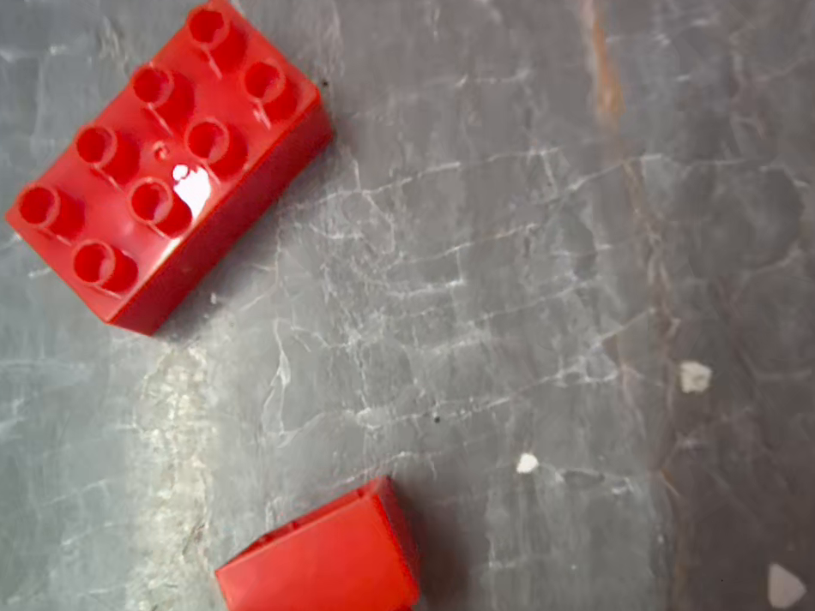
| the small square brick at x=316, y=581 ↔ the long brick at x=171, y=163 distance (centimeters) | 8 |
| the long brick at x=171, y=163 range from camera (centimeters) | 12 |
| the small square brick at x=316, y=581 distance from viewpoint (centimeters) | 10 |
